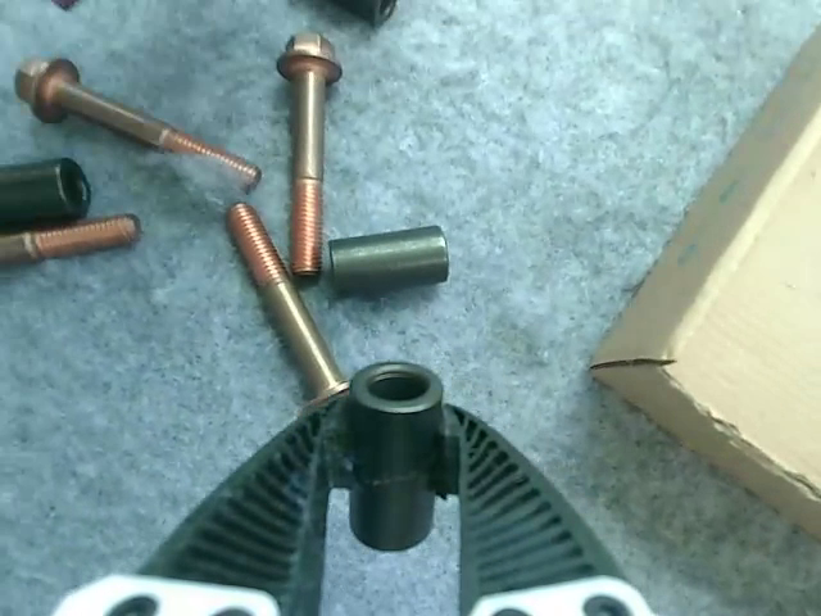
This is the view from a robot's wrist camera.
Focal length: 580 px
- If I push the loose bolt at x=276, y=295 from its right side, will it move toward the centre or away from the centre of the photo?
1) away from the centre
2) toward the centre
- 1)
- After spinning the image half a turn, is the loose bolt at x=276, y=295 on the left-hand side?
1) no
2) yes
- 1)
